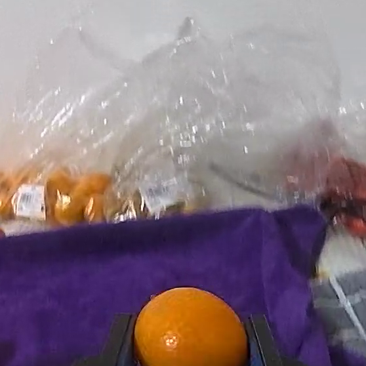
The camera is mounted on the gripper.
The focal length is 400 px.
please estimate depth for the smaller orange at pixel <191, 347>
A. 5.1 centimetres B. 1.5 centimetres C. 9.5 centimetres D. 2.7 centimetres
C. 9.5 centimetres
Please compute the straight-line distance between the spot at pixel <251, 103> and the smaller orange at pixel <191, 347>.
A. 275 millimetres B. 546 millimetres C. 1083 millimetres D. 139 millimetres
A. 275 millimetres
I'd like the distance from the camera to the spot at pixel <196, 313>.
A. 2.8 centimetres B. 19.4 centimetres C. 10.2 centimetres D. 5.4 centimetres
C. 10.2 centimetres
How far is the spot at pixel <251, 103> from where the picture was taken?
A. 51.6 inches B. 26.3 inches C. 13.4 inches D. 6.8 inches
C. 13.4 inches
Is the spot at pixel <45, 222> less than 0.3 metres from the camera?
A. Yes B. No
B. No
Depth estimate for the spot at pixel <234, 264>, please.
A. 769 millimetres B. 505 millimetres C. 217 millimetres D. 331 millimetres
D. 331 millimetres
